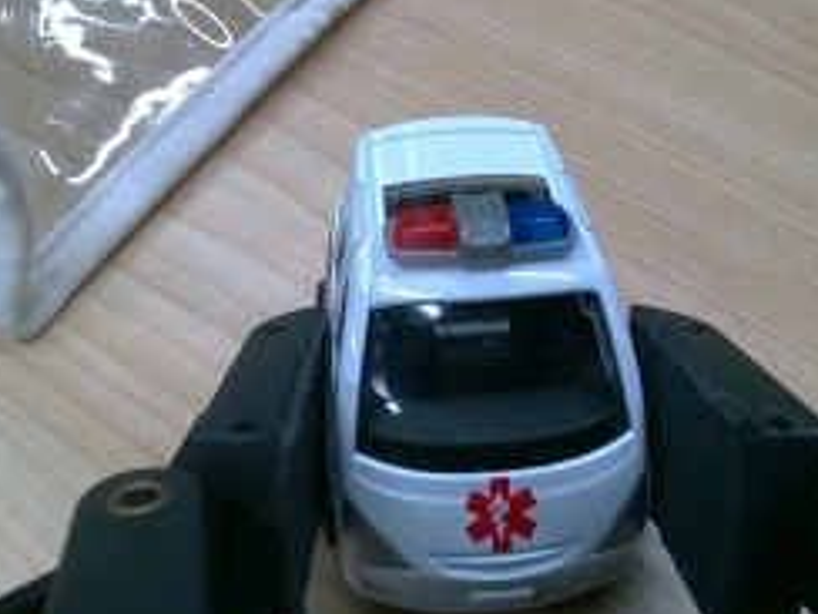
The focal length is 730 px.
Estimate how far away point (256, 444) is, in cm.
6.6
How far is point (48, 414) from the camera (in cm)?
11.7
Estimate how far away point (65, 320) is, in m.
0.13
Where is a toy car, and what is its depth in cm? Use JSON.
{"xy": [487, 390], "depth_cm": 7.9}
